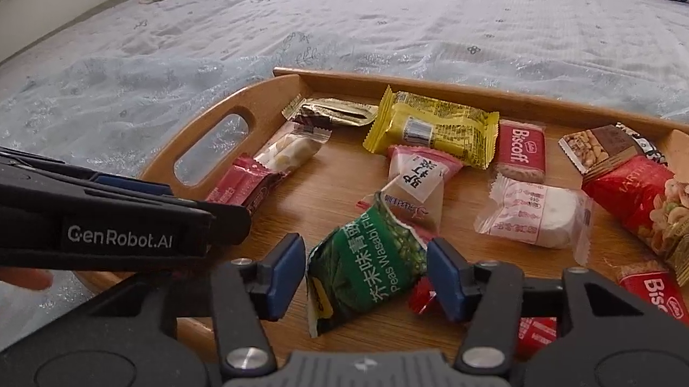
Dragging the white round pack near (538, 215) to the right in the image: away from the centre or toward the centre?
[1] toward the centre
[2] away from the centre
2
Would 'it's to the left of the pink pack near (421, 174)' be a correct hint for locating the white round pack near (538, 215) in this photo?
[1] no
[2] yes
1
